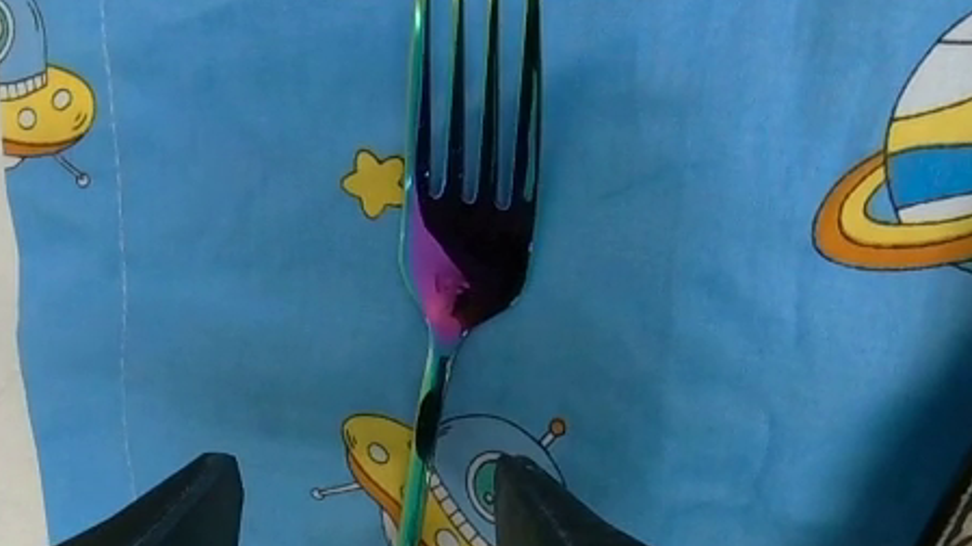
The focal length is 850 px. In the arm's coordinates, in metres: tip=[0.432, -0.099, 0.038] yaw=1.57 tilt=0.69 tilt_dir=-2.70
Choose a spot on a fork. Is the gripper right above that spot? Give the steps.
Fork: pixel (466, 237)
Spot straight below the gripper: (392, 440)
Offset right in the picture ≈ 0.016 m
Offset up in the picture ≈ 0.040 m
Picture right, in the arm's axes = (cos(yaw), sin(yaw)) = (cos(1.57), sin(1.57)) = (0.001, 1.000)
Picture up, in the arm's axes = (-sin(yaw), cos(yaw)) = (-1.000, 0.001)
Move = offset right × picture right + offset up × picture up = 0.016 × (0.001, 1.000) + 0.040 × (-1.000, 0.001) = (-0.040, 0.016) m
New position = tip + move = (0.432, -0.099) + (-0.040, 0.016) = (0.392, -0.083) m
Distance to move = √((-0.040)² + 0.016²) = 0.043 m
Lined up (within 0.02 m)? 0.043 ≥ 0.02, so no
